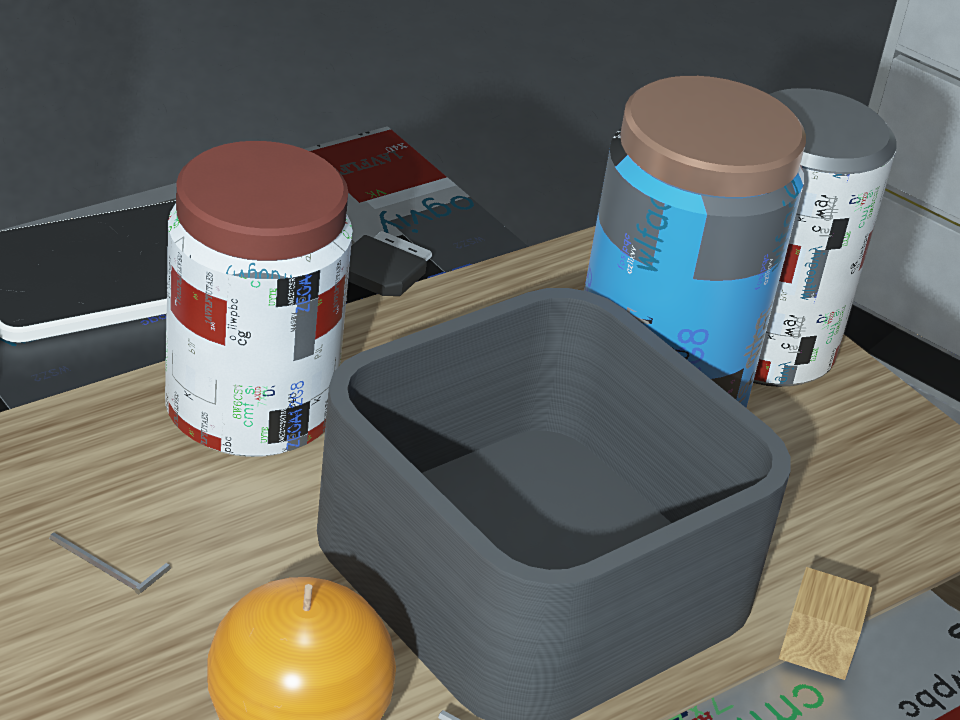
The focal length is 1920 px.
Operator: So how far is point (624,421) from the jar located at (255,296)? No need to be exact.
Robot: 163mm
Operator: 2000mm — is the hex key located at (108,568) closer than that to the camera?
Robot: Yes
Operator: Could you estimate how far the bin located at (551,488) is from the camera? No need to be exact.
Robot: 796mm
